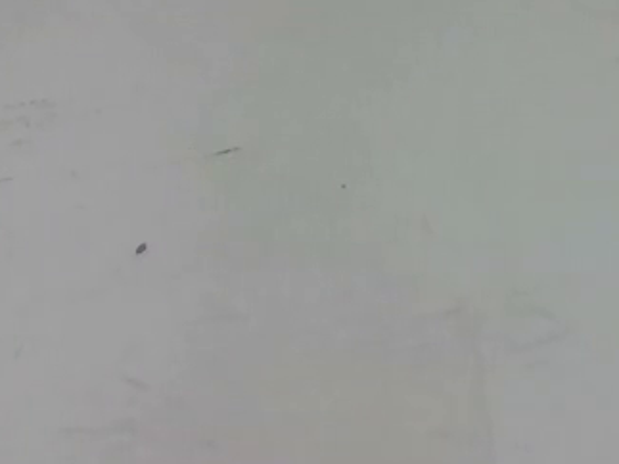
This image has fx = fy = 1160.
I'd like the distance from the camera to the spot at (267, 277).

Depth: 0.37 metres.

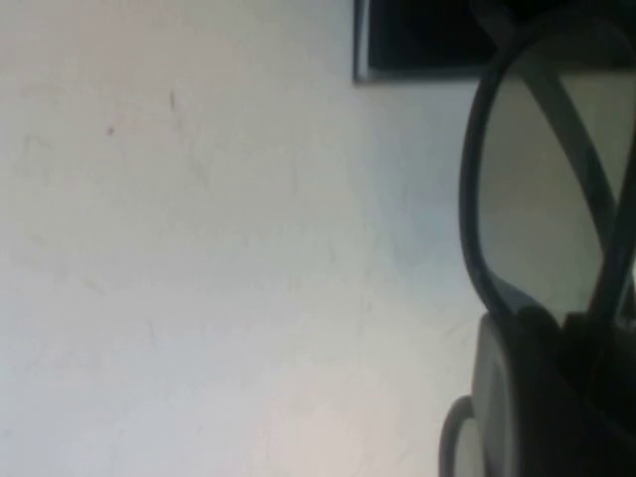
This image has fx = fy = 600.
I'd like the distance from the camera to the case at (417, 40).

Depth: 0.21 metres.

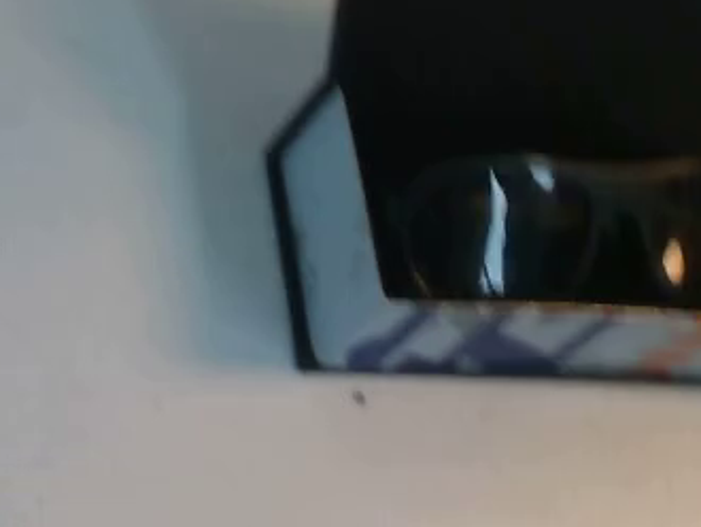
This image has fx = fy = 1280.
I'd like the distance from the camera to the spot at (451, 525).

Depth: 0.28 metres.

